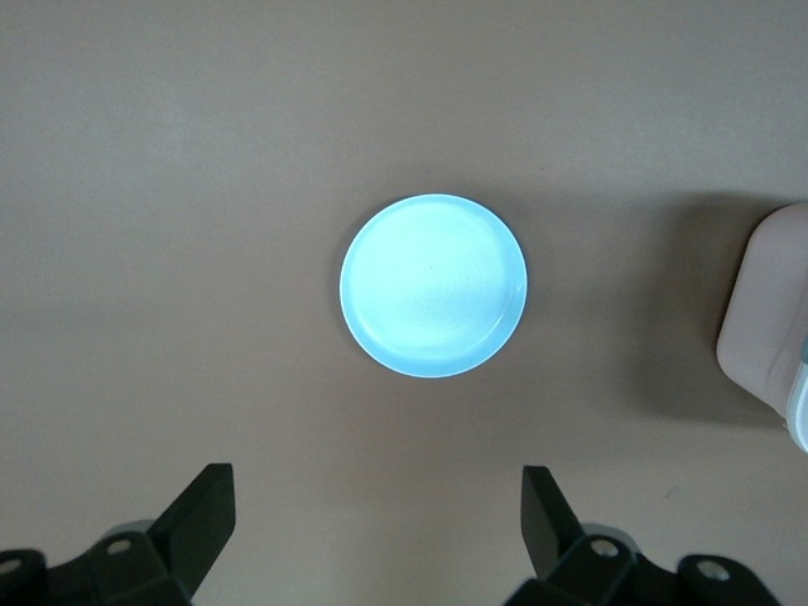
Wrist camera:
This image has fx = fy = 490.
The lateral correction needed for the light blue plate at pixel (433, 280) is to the right.
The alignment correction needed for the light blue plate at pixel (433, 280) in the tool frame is 3.6 cm to the right and 6.1 cm up.
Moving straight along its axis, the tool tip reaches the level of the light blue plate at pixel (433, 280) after 33.7 cm.
